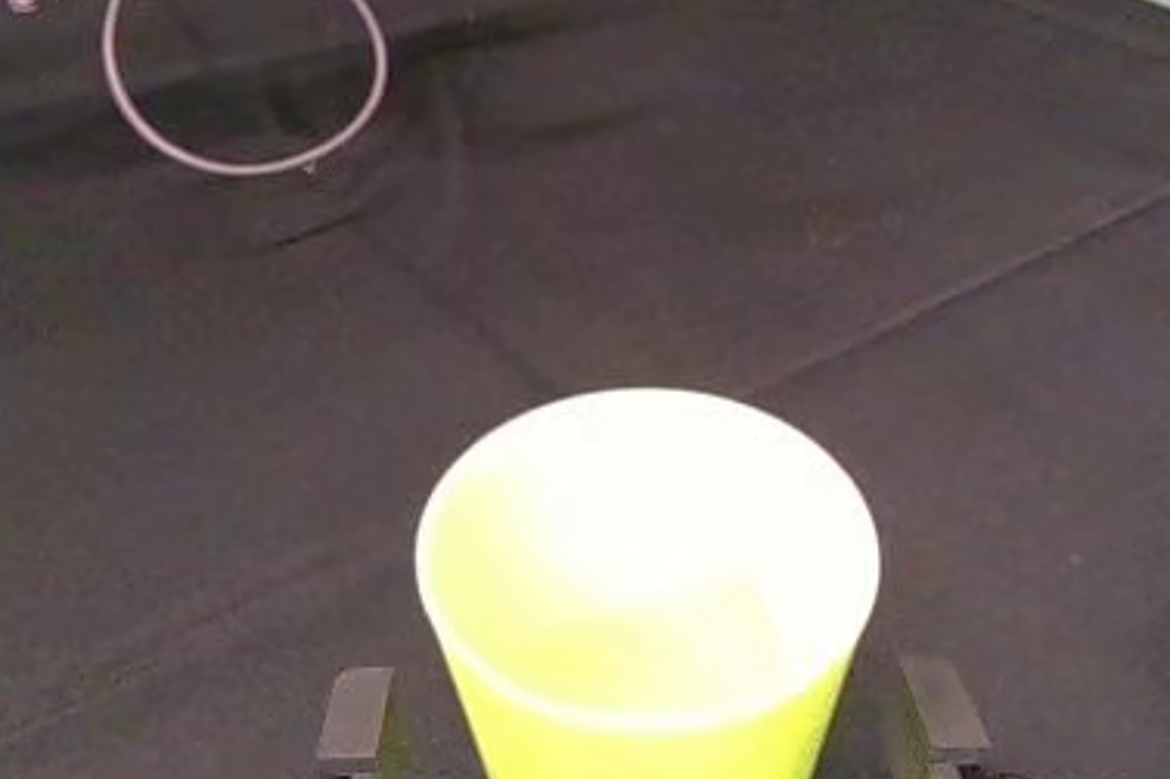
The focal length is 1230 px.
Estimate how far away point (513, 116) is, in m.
0.457
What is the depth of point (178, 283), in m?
0.376
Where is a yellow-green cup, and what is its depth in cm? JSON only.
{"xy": [650, 560], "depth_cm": 20.5}
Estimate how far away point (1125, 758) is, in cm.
23.0
